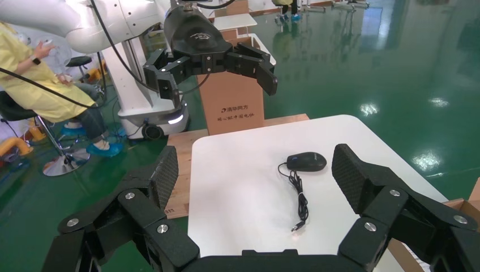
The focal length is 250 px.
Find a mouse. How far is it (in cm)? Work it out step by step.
Position in the image: (309, 161)
Edges: (286, 161), (326, 161)
Size in the image = 326 − 286 = 40 px
True size ≈ 10.7 cm
Depth = focal length × true size ÷ size in the image = 250 × 10.7 ÷ 40 = 66.9 cm
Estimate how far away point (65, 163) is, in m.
2.186
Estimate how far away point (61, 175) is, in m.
2.125
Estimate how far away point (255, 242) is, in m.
0.512
